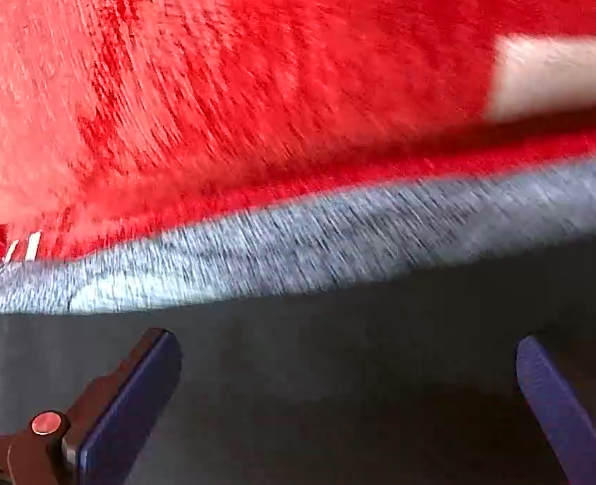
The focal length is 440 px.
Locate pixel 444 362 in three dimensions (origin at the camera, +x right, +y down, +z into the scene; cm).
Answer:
(3.9, 3.3, 11.1)

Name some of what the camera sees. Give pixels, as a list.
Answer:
- dark navy pants [343, 363]
- grey-blue waistband [379, 222]

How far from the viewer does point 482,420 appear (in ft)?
0.340

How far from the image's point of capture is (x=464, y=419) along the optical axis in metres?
0.105

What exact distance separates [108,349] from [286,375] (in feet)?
0.217

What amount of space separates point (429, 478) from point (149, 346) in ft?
0.272

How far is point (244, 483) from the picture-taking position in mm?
119

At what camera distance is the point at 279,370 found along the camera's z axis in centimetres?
12.6

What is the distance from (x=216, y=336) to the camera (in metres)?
0.135

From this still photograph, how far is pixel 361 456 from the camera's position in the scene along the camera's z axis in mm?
112

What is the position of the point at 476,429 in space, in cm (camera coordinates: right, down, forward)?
(4.7, 5.2, 10.3)

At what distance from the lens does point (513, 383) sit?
10.4 centimetres

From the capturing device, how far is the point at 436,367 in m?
0.112
